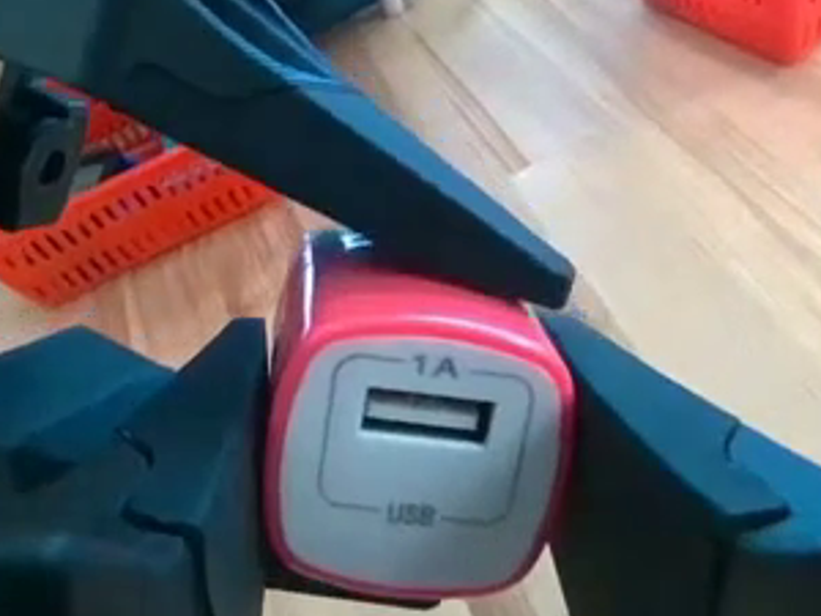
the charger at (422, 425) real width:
0.029 meters
